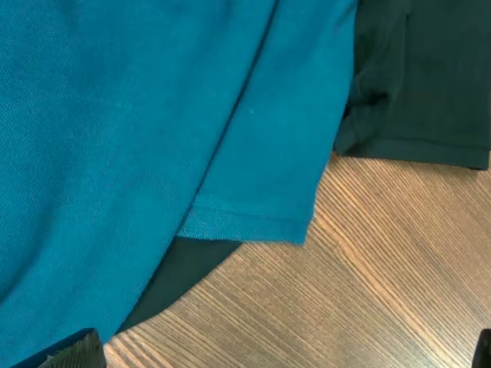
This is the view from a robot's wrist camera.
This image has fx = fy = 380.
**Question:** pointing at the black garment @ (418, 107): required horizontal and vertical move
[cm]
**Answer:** right by 9, then up by 2

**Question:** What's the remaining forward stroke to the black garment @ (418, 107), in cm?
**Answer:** 20

